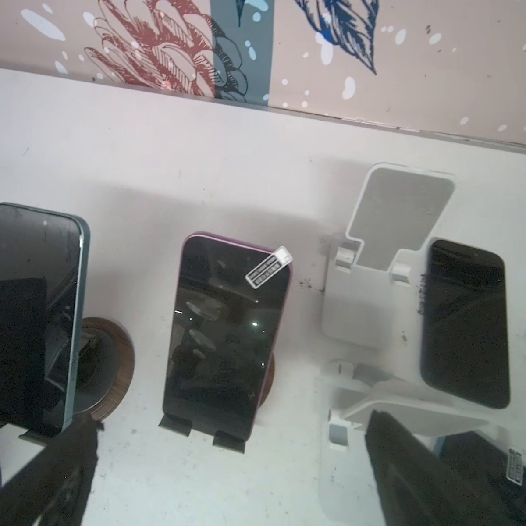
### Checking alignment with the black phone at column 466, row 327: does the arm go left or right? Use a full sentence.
Horizontally, the black phone at column 466, row 327 is offset from the gripper to the right.

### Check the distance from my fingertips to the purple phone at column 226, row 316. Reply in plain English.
Straight-line range from the fingertips to the purple phone at column 226, row 316: 101 millimeters.

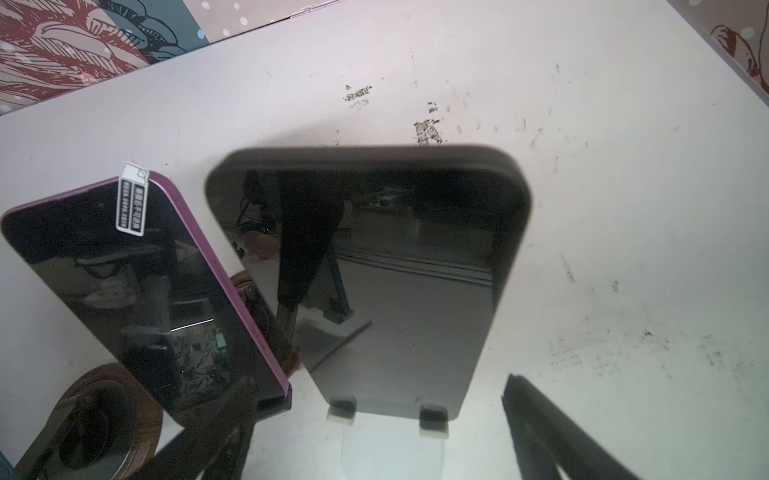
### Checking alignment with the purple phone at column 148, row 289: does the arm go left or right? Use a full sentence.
Horizontally, the purple phone at column 148, row 289 is offset from the gripper to the left.

